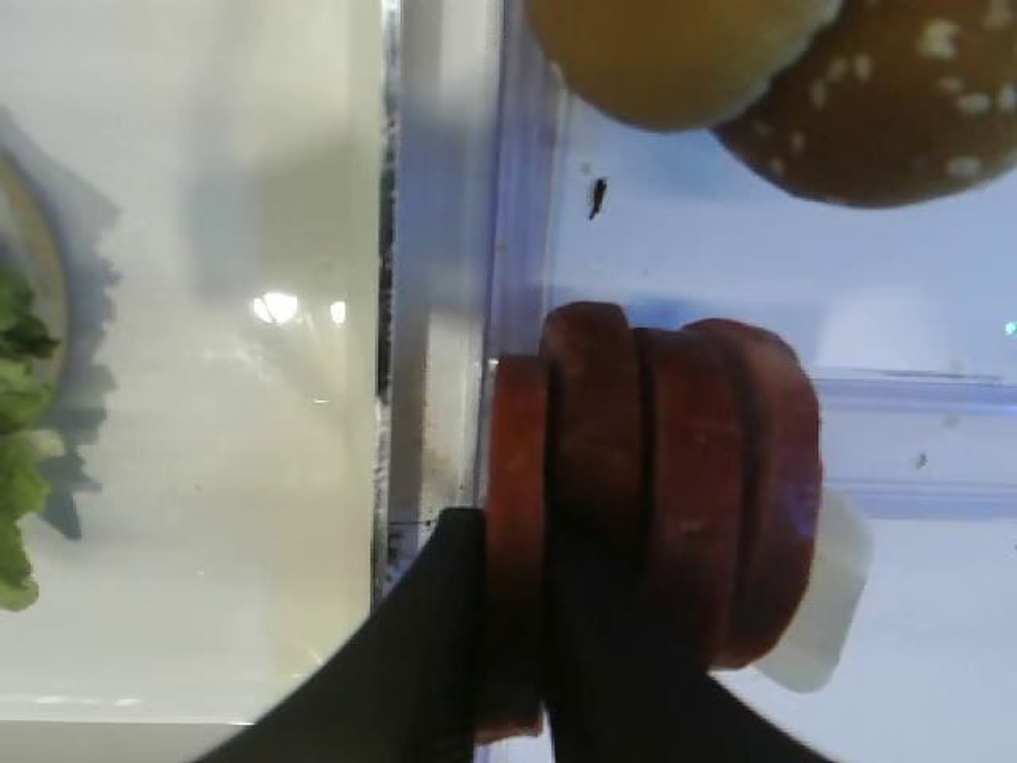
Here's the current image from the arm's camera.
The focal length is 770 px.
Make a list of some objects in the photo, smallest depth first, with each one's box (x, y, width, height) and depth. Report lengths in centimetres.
brown burger bun: [715, 0, 302, 208], 8.4 cm
green lettuce: [0, 269, 64, 343], 13.4 cm
clear plastic tray: [0, 0, 381, 763], 15.0 cm
clear plastic tray: [400, 2, 617, 761], 17.4 cm

